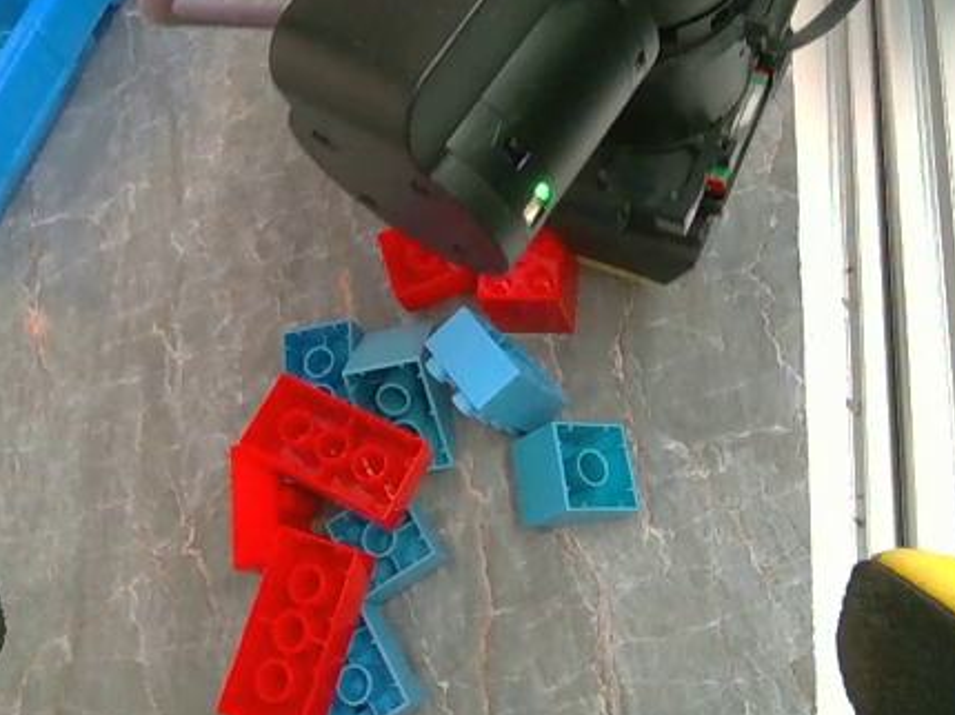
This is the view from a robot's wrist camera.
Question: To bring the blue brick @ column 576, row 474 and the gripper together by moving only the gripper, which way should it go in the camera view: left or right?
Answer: Right.

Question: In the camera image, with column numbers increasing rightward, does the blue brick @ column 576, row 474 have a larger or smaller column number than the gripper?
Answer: Larger.

